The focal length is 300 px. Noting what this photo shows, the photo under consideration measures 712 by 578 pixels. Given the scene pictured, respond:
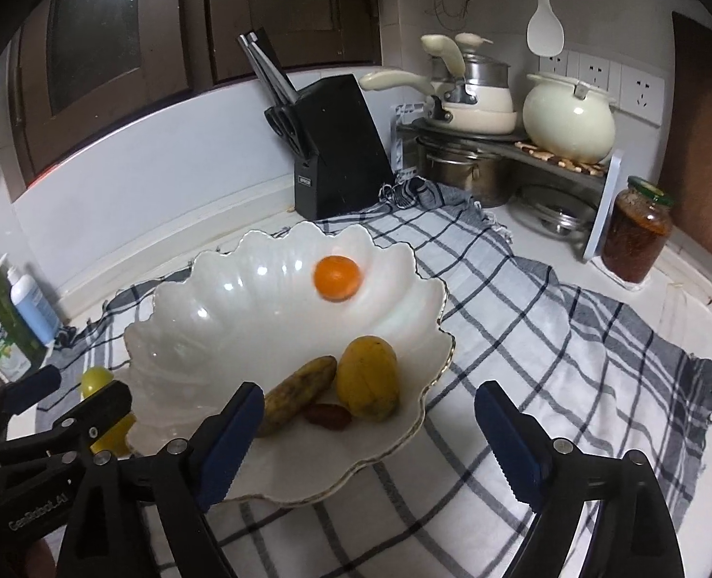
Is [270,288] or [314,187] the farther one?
[314,187]

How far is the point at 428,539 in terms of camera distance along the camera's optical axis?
140 millimetres

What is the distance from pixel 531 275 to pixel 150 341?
16.68 inches

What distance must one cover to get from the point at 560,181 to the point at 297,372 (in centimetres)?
56.9

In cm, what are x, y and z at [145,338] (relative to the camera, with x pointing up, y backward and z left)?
(-4.4, -22.9, 20.1)

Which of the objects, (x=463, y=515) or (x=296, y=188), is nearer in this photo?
(x=463, y=515)

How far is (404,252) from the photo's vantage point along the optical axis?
0.272m

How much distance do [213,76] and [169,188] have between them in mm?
217

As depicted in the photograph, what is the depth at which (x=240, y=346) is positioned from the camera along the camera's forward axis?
28.2 centimetres

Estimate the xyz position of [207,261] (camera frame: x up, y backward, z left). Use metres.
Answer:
(0.032, -0.305, 0.167)

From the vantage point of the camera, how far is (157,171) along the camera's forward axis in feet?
1.220

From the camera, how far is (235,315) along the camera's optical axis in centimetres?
30.7

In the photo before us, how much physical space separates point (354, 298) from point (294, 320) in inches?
2.61

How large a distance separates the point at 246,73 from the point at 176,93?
0.456ft

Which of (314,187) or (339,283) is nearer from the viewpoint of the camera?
(339,283)

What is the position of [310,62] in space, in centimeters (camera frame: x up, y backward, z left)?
(44.9, -45.9, 9.5)

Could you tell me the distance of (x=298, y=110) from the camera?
343 mm

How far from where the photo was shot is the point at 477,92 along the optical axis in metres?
0.372

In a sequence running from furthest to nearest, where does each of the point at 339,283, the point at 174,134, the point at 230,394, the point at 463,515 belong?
1. the point at 174,134
2. the point at 339,283
3. the point at 230,394
4. the point at 463,515

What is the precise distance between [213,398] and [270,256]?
165 millimetres

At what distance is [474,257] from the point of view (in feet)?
1.167

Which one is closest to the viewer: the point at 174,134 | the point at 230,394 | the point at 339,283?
the point at 230,394

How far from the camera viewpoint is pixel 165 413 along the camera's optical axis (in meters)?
0.192
